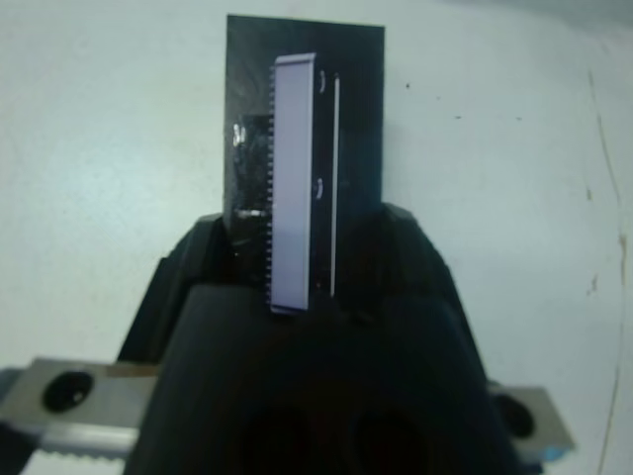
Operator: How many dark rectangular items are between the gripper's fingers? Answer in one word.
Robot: One
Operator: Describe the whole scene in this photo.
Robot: A black gripper reaches in from the bottom of the view, with a dark rectangular item between its fingers. The item shows a long, pale lavender strip. Behind it is a whitish surface with a few specks and scratch-like lines.
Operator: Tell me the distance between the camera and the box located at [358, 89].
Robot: Roughly 10 cm
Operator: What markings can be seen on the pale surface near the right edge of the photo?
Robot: There are thin, brownish, scratch-like lines running down the surface.
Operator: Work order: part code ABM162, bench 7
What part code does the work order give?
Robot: The work order gives the part code ABM162.
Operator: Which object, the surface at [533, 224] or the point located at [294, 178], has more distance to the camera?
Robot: The surface at [533, 224]
